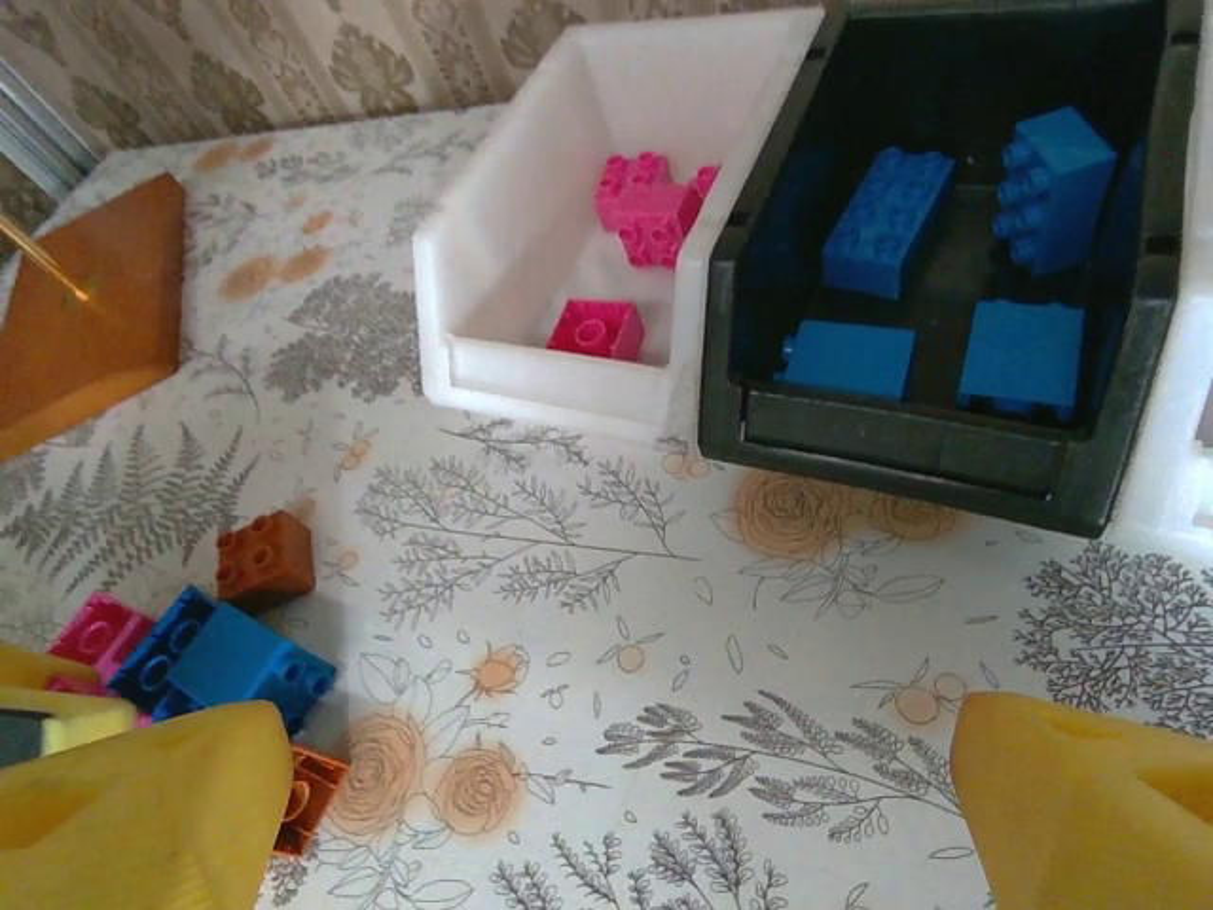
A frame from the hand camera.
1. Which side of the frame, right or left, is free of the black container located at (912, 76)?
left
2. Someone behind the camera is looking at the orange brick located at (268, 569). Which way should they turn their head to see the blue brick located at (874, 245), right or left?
right
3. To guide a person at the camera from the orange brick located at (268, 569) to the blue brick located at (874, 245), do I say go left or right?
right
